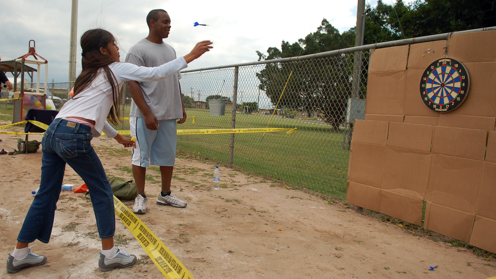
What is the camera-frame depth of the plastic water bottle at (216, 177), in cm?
482.4
